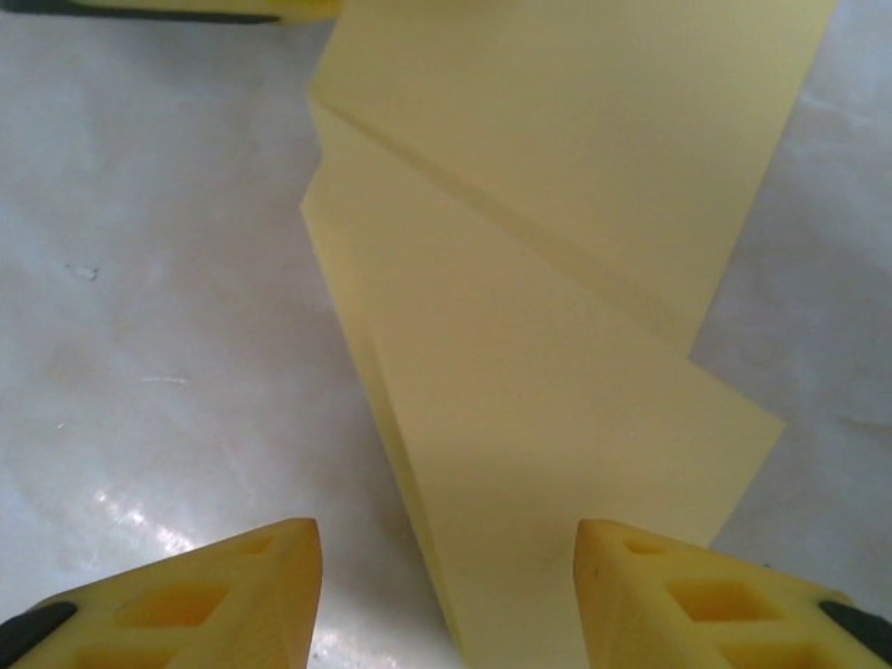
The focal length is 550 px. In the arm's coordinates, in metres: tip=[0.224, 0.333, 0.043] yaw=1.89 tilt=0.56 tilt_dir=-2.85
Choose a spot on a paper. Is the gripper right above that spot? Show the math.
Paper: at (558, 349)
Where the gripper would land: (446, 512)
Offset right in the picture ~ 0.026 m
Offset up in the picture ~ 0.037 m
Picture right, in the arm's axes = (cos(yaw), sin(yaw)) = (cos(1.89), sin(1.89)) = (-0.314, 0.949)
Picture up, in the arm's axes = (-sin(yaw), cos(yaw)) = (-0.949, -0.314)
Move = offset right * picture right + offset up * picture up = 0.026 * (-0.314, 0.949) + 0.037 * (-0.949, -0.314) = (-0.043, 0.013) m
Goal = tip + move = (0.224, 0.333) + (-0.043, 0.013) = (0.181, 0.346) m
Length of the move = sqrt((-0.043)**2 + 0.013**2) = 0.045 m
Lined up (within 0.02 m)? 0.045 >= 0.02, so no
